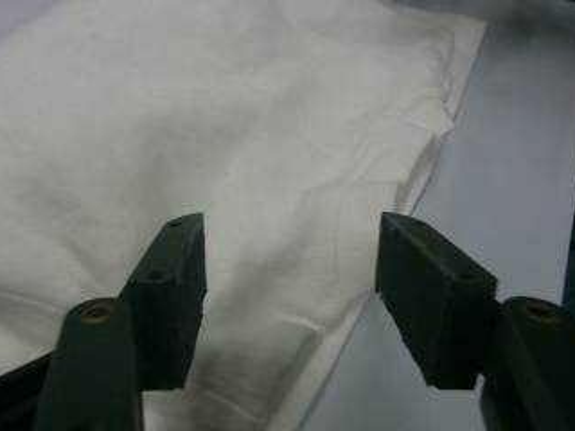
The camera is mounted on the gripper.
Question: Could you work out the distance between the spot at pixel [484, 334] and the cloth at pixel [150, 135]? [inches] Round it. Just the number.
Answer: 5

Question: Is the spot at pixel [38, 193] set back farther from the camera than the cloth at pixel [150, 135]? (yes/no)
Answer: No

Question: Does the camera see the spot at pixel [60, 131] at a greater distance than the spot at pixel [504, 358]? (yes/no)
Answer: Yes

